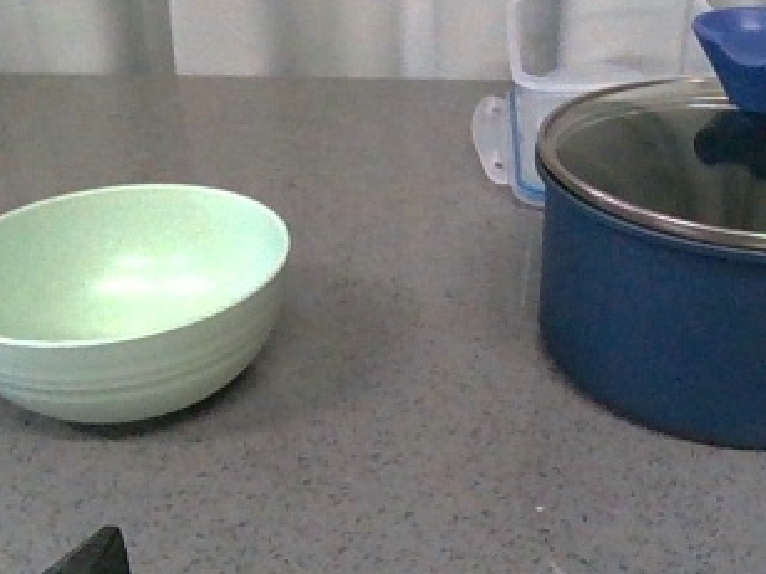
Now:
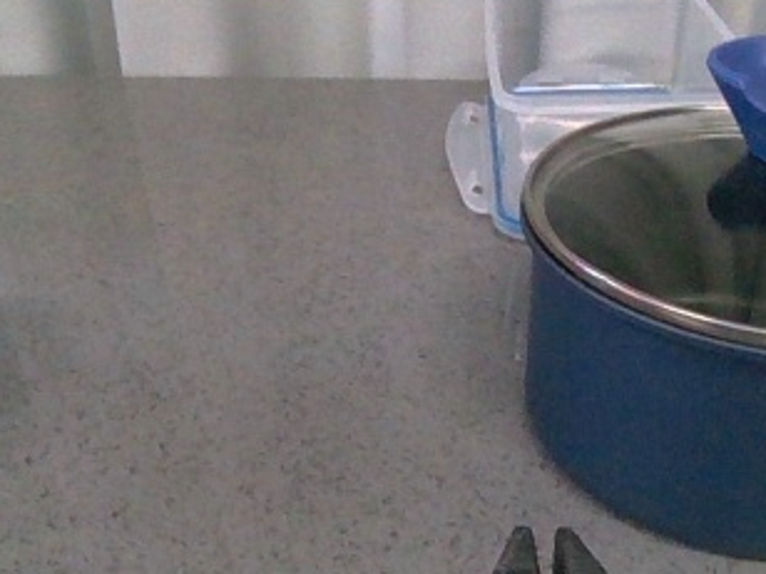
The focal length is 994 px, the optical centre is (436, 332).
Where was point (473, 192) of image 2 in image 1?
[495, 167]
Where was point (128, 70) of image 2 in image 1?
[182, 69]
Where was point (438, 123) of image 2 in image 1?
[464, 114]
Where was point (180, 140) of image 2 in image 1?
[230, 127]
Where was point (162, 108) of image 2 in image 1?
[213, 101]
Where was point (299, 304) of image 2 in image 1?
[340, 255]
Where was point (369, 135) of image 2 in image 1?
[401, 124]
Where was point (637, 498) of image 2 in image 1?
[633, 394]
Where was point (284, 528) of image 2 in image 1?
[330, 419]
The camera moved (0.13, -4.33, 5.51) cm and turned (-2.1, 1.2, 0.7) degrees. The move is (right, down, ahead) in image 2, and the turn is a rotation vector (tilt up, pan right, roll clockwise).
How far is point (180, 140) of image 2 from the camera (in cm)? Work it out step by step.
In image 1: (230, 127)
Lens distortion: small
With the camera's turn undone = (230, 127) rotated by (2.1, -1.2, -0.7) degrees = (204, 90)
Disparity in y = 90 - 140 = -50 px
Pixels from centre = 90 - 332 = -242 px
Depth = (focal length * move down - pixels from centre * move ahead) / disparity = (994 * (-4.33) - (-242) * 5.51) / (-50) = (-4304.02 - (-1333.42)) / (-50) = -2970.6 / (-50) = 59.4 cm
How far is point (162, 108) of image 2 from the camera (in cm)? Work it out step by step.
In image 1: (213, 101)
Lens distortion: small
With the camera's turn undone = (213, 101) rotated by (2.1, -1.2, -0.7) degrees = (186, 64)
Disparity in y = 64 - 108 = -44 px
Pixels from centre = 64 - 332 = -268 px
Depth = (focal length * move down - pixels from centre * move ahead) / disparity = (994 * (-4.33) - (-268) * 5.51) / (-44) = (-4304.02 - (-1476.68)) / (-44) = -2827.34 / (-44) = 64.3 cm
